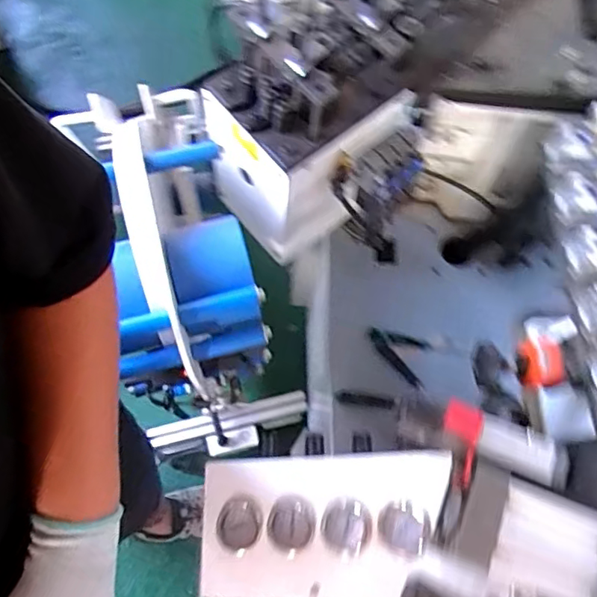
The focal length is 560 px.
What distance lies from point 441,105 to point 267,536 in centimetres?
62.4

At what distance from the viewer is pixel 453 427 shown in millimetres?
471

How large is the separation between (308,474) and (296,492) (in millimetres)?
24

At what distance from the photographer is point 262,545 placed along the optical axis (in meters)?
0.650

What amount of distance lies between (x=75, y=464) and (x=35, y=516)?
1.48 inches

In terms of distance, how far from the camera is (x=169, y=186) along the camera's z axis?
0.998 meters

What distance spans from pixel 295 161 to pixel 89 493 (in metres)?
0.390

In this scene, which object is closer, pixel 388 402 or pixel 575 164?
pixel 575 164

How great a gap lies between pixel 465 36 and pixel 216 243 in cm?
39.1

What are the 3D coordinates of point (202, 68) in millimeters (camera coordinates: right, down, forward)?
(-268, -640, 1541)

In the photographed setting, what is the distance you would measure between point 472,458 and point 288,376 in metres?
0.838

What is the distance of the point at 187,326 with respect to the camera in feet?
1.972

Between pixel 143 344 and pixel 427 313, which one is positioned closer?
pixel 143 344

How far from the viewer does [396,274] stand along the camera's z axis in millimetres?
916

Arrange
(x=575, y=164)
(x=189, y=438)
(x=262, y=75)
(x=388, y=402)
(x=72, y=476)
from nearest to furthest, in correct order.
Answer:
(x=72, y=476) < (x=262, y=75) < (x=575, y=164) < (x=388, y=402) < (x=189, y=438)

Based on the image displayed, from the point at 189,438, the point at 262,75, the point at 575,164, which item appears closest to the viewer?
the point at 262,75

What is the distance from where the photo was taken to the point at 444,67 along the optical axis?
66.1 cm

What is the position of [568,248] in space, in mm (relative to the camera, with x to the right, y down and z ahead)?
(319, -59, 658)

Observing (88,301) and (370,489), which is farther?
(370,489)

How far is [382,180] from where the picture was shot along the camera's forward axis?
2.157ft

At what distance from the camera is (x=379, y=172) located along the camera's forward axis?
651 mm

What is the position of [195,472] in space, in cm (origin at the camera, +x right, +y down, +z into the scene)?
(-24.7, 41.7, 134.3)

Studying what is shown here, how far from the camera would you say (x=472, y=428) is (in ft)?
1.514
